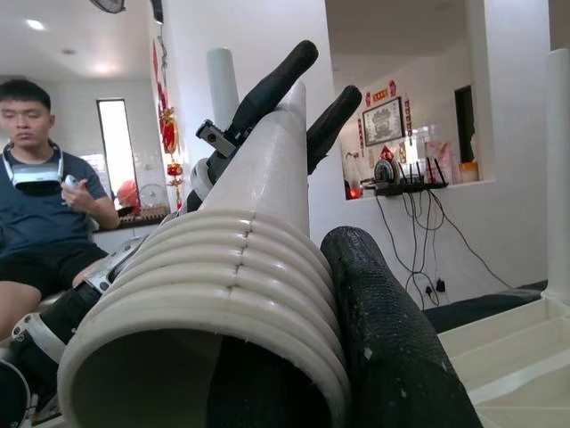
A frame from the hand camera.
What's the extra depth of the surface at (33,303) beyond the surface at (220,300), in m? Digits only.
0.902
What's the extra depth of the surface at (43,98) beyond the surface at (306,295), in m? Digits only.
1.239
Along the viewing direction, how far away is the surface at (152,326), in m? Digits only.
0.062
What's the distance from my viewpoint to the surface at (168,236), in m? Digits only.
0.070
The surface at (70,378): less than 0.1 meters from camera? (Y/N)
Y
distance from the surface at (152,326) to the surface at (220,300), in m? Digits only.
0.013
